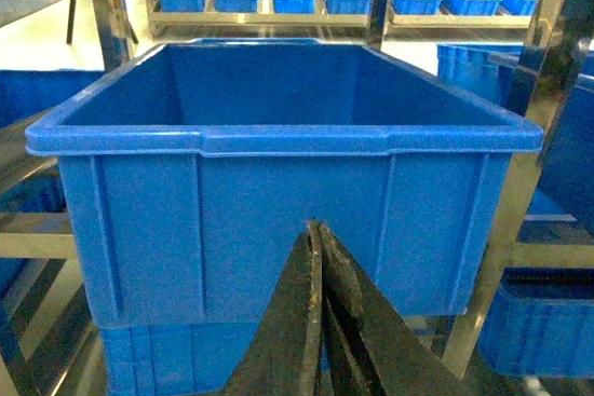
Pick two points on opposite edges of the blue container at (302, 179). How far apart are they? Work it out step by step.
Real size: about 31.1 cm
Edge pixels: (65, 189), (504, 171)
Size in pixels = sqrt((504 - 65)^2 + (189 - 171)^2) = 439 px
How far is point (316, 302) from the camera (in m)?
0.077
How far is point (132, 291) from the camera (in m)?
0.337
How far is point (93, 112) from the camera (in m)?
0.359
